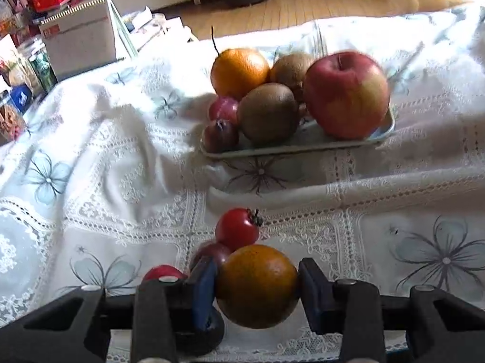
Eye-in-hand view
> To get to the dark purple fruit @ (221,136), must the tray @ (308,138) move right or left in the picture?
A. right
B. left
B.
> Tell me whether the red fruit @ (237,228) needs to go down or up in the image to reach the dark purple fruit @ (221,136).
A. up
B. down
A.
> Does the small orange @ (257,284) have to move farther from or closer to the camera to get to the tray @ (308,138)?
A. farther
B. closer
A.
> In camera terms, the target is the small orange @ (257,284): what left/right, up/down and forward/back move should the dark purple fruit @ (221,136) make to get there?
A. left: 1.4 inches / down: 2.9 inches / back: 8.3 inches
B. left: 1.4 inches / up: 2.9 inches / back: 8.3 inches
C. right: 1.4 inches / down: 2.9 inches / back: 8.3 inches
D. right: 1.4 inches / up: 2.9 inches / back: 8.3 inches
C.
> Considering the gripper fingers open to 3 inches, is the dark purple fruit @ (221,136) too wide to fit between them?
A. Yes
B. No
B.
> In camera terms, the target is the red fruit @ (237,228): what left/right, up/down and forward/back move should the tray @ (308,138) make to get there?
A. right: 2.5 inches / down: 3.0 inches / back: 2.4 inches
B. left: 2.5 inches / down: 3.0 inches / back: 2.4 inches
C. right: 2.5 inches / up: 3.0 inches / back: 2.4 inches
D. left: 2.5 inches / up: 3.0 inches / back: 2.4 inches
B.
